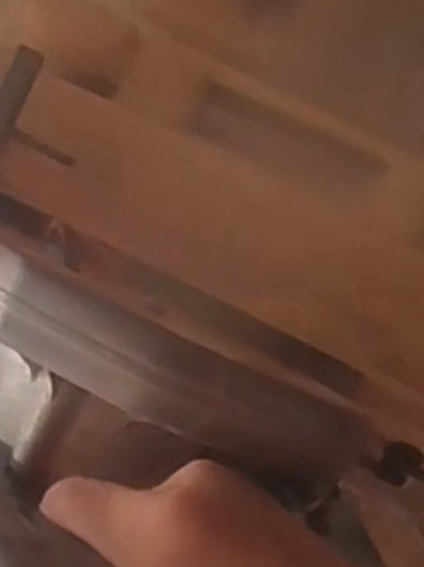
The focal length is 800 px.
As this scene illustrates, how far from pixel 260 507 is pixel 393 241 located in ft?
0.87

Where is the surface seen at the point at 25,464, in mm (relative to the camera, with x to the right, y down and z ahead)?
(-70, 69, 301)

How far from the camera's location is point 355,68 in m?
1.04

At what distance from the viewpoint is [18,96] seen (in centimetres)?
40.9

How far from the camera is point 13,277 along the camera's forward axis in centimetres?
27.4

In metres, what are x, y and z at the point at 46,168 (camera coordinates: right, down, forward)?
(-0.086, -0.059, 0.427)

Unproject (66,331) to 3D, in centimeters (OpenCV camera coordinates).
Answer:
(-4.7, 1.6, 26.2)

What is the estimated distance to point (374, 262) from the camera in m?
0.47

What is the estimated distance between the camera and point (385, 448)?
1.153 ft

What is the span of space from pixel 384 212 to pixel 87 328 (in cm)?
28.4

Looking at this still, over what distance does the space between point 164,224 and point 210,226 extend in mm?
26

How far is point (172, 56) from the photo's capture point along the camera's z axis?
534 millimetres

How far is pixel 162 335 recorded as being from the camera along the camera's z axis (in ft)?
0.85

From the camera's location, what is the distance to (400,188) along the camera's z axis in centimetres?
52.0

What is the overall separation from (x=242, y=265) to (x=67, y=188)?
0.10 m

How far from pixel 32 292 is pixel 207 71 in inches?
12.30

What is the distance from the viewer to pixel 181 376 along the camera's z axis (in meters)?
0.26

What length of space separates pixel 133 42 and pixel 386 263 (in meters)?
0.21
